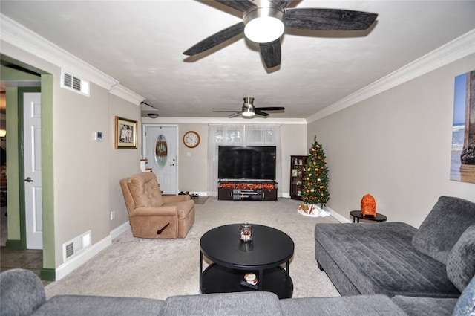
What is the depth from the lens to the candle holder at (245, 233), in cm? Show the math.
Edges: (246, 223), (246, 242)
Physical size parallel to the image plane ≈ 19.1 cm
Size in pixels = 242 - 223 = 19 px
Focal length ≈ 210 px
Depth = focal length · physical size / size in pixels = 210 · 19.1 / 19 = 211.1 cm
